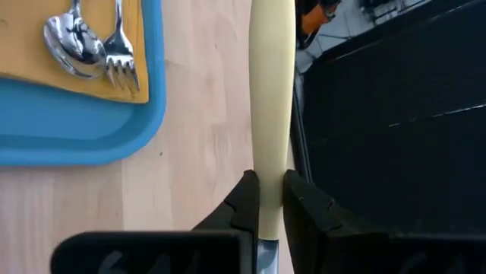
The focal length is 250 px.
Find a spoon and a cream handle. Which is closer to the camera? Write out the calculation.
Spoon: at (73, 43), depth ≈ 17.2 cm
Cream handle: at (272, 17), depth ≈ 9.7 cm
Comparison: 9.7 < 17.2
Answer: cream handle
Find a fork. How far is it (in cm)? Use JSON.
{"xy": [120, 62], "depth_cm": 20.9}
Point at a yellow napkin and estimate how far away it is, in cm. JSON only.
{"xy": [29, 64], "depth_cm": 16.2}
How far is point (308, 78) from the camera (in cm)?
262.0
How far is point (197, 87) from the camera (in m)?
0.297
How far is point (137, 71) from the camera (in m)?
0.221
